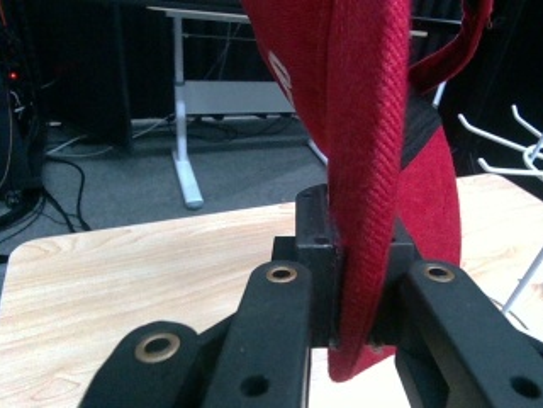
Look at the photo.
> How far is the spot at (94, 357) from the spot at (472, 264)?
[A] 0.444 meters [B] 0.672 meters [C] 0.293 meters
A
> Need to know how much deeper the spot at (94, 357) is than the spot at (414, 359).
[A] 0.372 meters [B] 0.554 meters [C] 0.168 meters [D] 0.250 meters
D
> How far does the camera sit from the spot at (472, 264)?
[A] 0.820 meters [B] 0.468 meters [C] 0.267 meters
B
